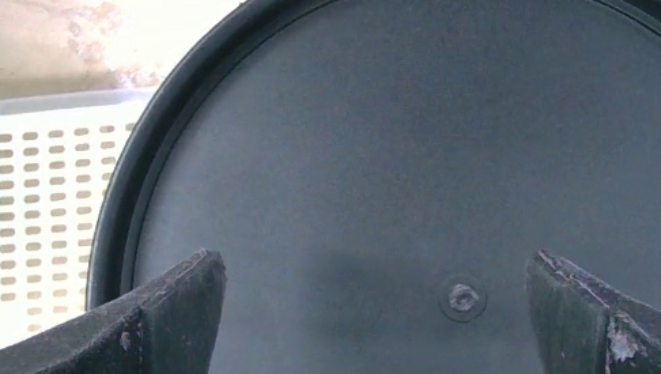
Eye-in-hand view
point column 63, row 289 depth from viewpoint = 37 centimetres
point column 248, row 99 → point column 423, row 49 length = 6 centimetres
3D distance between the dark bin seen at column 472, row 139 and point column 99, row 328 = 13 centimetres
